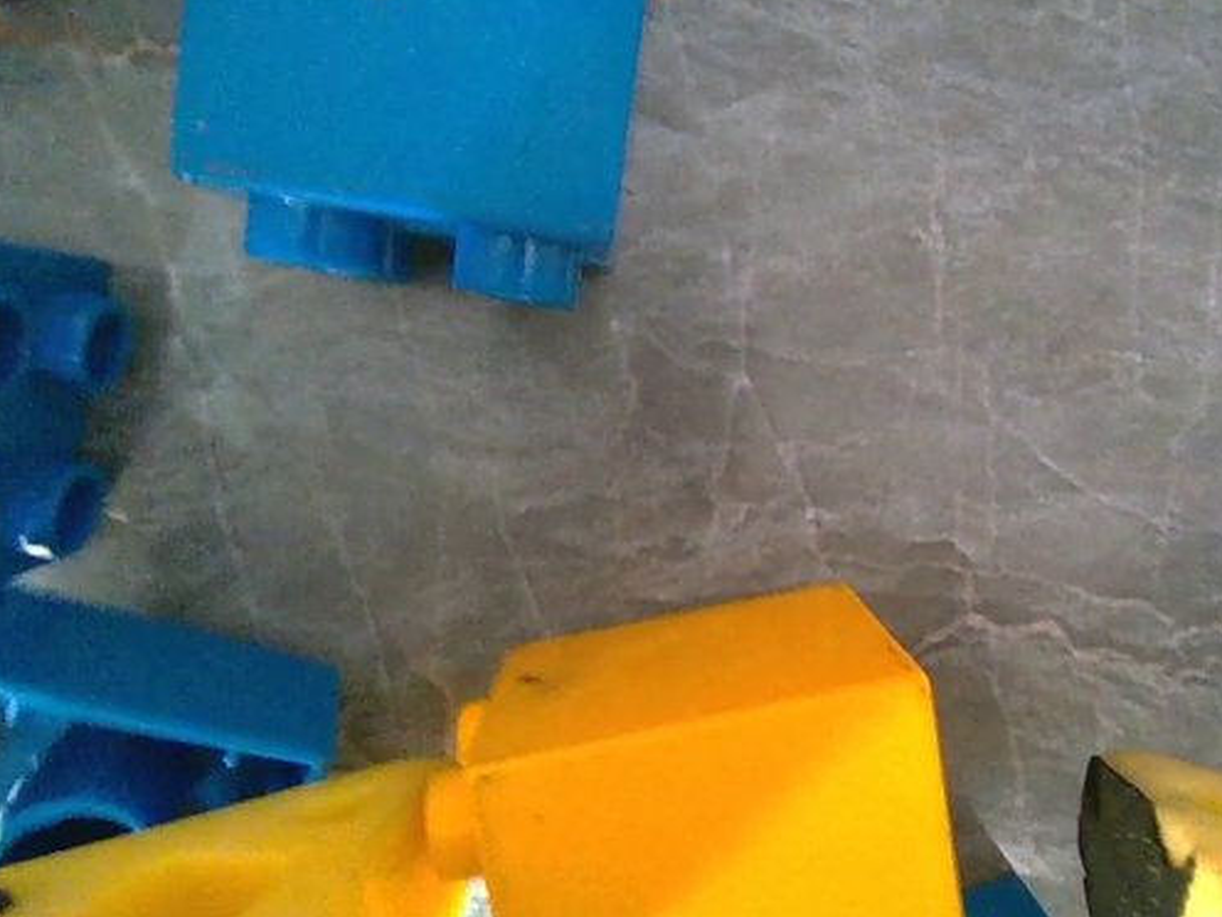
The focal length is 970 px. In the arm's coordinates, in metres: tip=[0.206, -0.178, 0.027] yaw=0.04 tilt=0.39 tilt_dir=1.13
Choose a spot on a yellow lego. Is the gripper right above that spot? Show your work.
Yellow lego: at (698, 804)
Going straight down, the gripper lands at: (761, 807)
Gap right in the picture ≈ -0.008 m
Gap up in the picture ≈ 0.008 m
Picture right, in the arm's axes = (cos(yaw), sin(yaw)) = (cos(0.04), sin(0.04)) = (0.999, 0.040)
Picture up, in the arm's axes = (-sin(yaw), cos(yaw)) = (-0.040, 0.999)
Move = gap right × picture right + gap up × picture up = -0.008 × (0.999, 0.040) + 0.008 × (-0.040, 0.999) = (-0.008, 0.008) m
Target = tip + move = (0.206, -0.178) + (-0.008, 0.008) = (0.198, -0.170) m
Length of the move = √((-0.008)² + 0.008²) = 0.011 m
Lined up (within 0.02 m)? 0.011 < 0.02, so yes
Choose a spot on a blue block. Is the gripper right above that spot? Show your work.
Blue block: at (412, 28)
Going straight down, the gripper lands at: (761, 807)
Gap right in the picture ≈ -0.026 m
Gap up in the picture ≈ 0.067 m
Picture right, in the arm's axes = (cos(yaw), sin(yaw)) = (cos(0.04), sin(0.04)) = (0.999, 0.040)
Picture up, in the arm's axes = (-sin(yaw), cos(yaw)) = (-0.040, 0.999)
Move = gap right × picture right + gap up × picture up = -0.026 × (0.999, 0.040) + 0.067 × (-0.040, 0.999) = (-0.029, 0.066) m
Target = tip + move = (0.206, -0.178) + (-0.029, 0.066) = (0.177, -0.112) m
Length of the move = √((-0.029)² + 0.066²) = 0.072 m
Lined up (within 0.02 m)? 0.072 ≥ 0.02, so no
